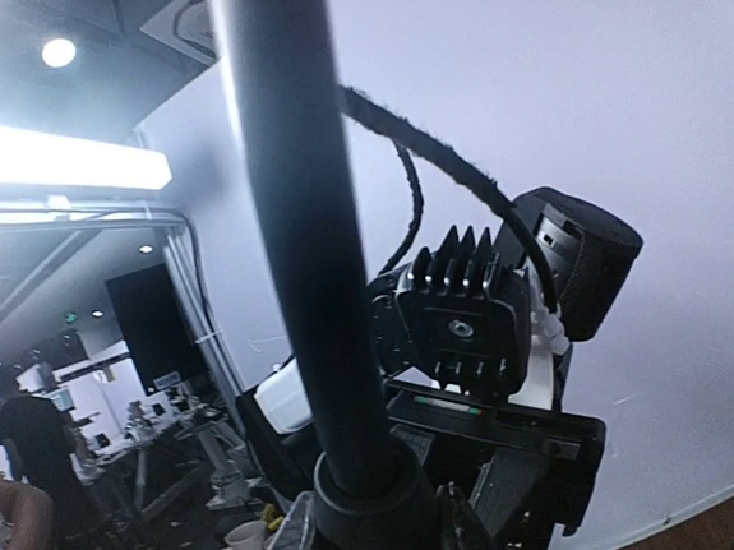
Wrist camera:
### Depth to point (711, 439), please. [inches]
Approximately 18.8 in.

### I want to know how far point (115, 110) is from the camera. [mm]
It's roughly 2173 mm from the lens.

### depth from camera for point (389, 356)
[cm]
The depth is 26.4 cm.

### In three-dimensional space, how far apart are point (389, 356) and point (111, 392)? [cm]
That's roughly 409.3 cm.

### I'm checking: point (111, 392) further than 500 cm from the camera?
No.

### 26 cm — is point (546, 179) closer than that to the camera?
No.

